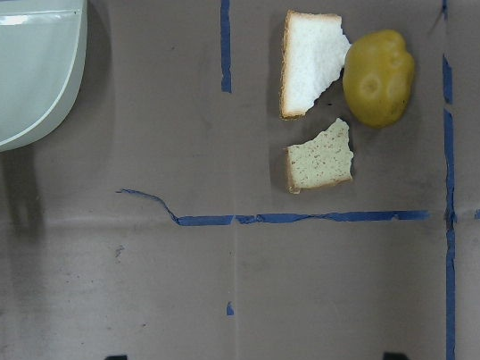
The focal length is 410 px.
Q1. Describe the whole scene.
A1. A grey-brown work surface is marked with strips of blue tape, some of them torn. Two pieces that look like bread and a lumpy yellow object resembling a potato lie near the top right. Part of a pale, rounded container or dish shows in the top left corner.

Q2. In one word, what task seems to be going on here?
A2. Sorting

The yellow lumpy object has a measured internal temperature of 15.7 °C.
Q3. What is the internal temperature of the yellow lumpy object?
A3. Its internal temperature is 15.7 °C.

Q4. the potato seen at 378,79 how wide
Round it.
A4. The real-world width of the potato seen at 378,79 is close to 6 cm.

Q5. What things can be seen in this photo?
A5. There are two bread-like pieces, a yellow potato-like object, part of a pale dish or container, and strips of blue tape on a grey-brown surface.

